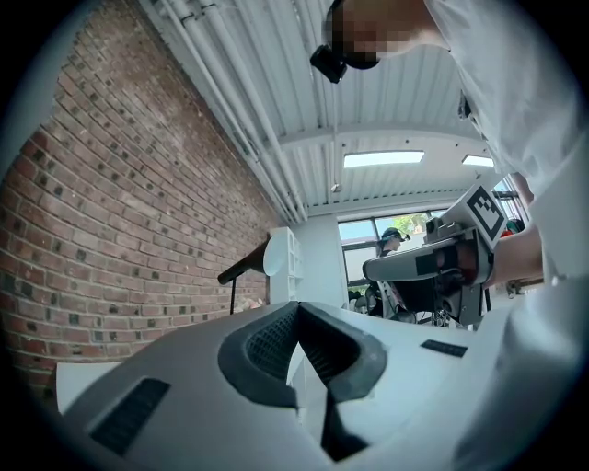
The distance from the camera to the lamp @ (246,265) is 45.2 cm.
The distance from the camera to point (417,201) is 272.5 cm.
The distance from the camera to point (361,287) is 280.1 cm.
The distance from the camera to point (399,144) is 163.2 cm.
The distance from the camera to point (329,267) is 277.8 cm.
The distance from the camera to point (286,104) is 122.7 cm.
